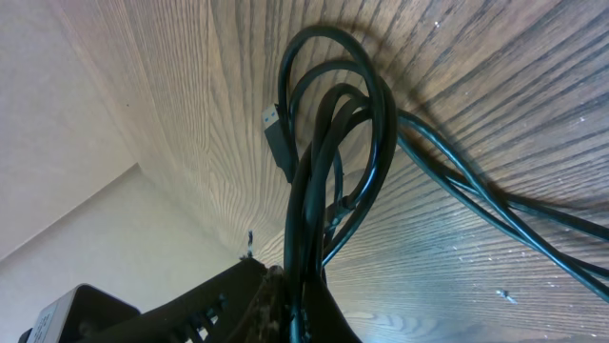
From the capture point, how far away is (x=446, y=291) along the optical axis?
9.26 inches

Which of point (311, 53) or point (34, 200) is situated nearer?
point (311, 53)

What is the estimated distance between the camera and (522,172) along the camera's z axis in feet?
0.414

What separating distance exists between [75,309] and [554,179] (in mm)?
218

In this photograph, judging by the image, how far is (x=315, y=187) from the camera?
9.1 centimetres

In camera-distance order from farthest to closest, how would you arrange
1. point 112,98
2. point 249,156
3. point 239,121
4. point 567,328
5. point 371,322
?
point 112,98 > point 371,322 > point 249,156 > point 239,121 > point 567,328

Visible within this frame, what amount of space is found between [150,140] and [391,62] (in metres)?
0.474

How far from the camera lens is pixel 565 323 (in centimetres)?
17.6

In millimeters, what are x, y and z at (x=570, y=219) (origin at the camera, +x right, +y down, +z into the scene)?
(111, 21, 126)

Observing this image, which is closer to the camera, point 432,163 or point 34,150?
point 432,163

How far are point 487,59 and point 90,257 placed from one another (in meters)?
0.872

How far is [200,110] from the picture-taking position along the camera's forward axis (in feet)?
0.948

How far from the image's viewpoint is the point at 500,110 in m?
0.114

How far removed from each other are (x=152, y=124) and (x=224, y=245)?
468 mm

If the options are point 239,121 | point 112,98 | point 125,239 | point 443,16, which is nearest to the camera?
point 443,16

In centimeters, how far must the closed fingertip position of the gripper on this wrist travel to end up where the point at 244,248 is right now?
58.8

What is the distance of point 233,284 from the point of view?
0.103m

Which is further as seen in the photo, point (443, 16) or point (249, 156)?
point (249, 156)

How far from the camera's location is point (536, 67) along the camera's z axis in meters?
0.098

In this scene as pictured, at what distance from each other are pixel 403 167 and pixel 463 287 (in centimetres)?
11.4

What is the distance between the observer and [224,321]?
92 millimetres

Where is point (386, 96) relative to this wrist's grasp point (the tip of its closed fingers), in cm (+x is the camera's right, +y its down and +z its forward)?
(3.4, -6.4, 2.9)

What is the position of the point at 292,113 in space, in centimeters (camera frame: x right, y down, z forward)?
(-0.6, -3.5, 19.1)

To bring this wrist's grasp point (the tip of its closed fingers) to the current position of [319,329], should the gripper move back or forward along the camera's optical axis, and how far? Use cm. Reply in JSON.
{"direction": "back", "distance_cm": 3.5}

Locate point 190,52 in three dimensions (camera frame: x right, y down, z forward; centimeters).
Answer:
(-8.2, -8.6, 22.7)

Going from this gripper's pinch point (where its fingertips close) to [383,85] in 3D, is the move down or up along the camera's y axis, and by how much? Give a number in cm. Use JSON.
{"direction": "up", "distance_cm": 6.9}

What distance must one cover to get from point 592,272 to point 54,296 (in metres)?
0.903
